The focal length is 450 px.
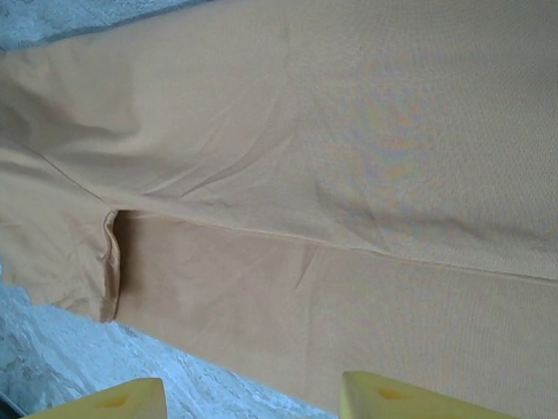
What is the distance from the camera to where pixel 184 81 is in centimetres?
26.2

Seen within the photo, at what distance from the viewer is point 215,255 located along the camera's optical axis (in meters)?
0.266

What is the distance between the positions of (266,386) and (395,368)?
3.25 inches

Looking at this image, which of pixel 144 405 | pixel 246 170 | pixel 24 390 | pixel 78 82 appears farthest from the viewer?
pixel 24 390

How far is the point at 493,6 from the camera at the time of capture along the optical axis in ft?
0.564

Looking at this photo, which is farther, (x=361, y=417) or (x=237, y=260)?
(x=237, y=260)

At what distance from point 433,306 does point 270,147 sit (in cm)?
11.0

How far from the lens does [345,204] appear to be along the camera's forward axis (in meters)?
0.215

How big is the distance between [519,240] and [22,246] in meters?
0.316

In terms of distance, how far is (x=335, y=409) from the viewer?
233mm

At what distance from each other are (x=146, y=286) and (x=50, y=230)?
0.251 ft

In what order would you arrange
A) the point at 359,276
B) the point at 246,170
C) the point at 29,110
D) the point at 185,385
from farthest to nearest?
the point at 29,110
the point at 185,385
the point at 246,170
the point at 359,276

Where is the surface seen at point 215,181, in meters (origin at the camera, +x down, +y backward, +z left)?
(-0.016, -0.259, 0.037)

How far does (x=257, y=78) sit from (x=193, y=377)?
0.643ft

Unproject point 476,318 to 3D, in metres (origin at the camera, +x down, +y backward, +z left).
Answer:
(0.045, -0.189, -0.082)

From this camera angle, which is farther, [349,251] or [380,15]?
[349,251]

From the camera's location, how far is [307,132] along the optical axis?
0.727ft

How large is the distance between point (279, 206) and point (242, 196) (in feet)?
0.081

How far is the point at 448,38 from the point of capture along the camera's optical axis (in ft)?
0.595

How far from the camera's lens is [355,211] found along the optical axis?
8.37 inches

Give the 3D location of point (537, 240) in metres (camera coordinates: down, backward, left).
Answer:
(0.012, -0.173, -0.097)

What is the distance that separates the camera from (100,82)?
30.7 cm
